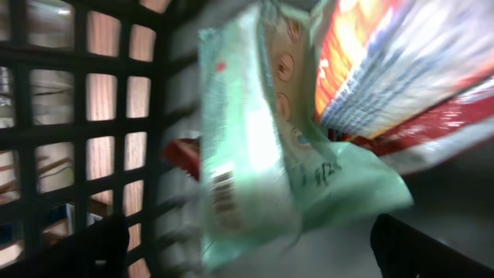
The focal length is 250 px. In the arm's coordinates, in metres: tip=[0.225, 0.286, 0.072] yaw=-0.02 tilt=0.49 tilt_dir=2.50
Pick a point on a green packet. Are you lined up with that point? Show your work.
Green packet: pixel (290, 182)
Where the gripper would land: (246, 228)
Offset right in the picture ~ 0.017 m
Offset up in the picture ~ 0.021 m
Picture right, in the arm's axes = (cos(yaw), sin(yaw)) = (cos(-0.02), sin(-0.02)) = (1.000, -0.020)
Picture up, in the arm's axes = (-sin(yaw), cos(yaw)) = (0.020, 1.000)
Move = offset right * picture right + offset up * picture up = 0.017 * (1.000, -0.020) + 0.021 * (0.020, 1.000) = (0.017, 0.021) m
New position = tip + move = (0.225, 0.286) + (0.017, 0.021) = (0.242, 0.307) m
Distance to move = sqrt(0.017**2 + 0.021**2) = 0.027 m
Lined up (within 0.02 m)? 0.027 >= 0.02, so no
